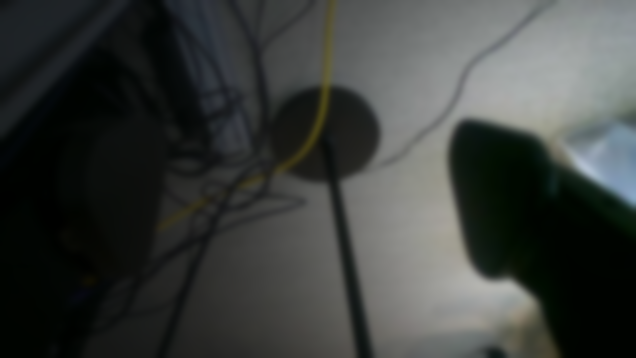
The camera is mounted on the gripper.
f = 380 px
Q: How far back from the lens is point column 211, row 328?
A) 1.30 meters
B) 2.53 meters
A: A
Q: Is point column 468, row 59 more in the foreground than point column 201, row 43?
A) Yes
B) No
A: B
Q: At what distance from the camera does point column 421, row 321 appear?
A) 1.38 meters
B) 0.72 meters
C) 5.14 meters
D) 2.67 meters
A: A
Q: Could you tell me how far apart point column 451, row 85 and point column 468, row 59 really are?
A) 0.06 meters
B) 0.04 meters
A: A
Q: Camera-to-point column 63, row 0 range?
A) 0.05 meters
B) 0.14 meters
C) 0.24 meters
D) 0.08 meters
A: C
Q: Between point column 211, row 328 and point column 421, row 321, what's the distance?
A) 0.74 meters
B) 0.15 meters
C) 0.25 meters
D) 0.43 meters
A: A
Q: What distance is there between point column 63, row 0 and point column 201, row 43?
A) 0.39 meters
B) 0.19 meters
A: A
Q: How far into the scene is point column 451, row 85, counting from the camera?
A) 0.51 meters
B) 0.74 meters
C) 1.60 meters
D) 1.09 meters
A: B
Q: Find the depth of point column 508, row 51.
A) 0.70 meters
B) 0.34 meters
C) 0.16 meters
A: A
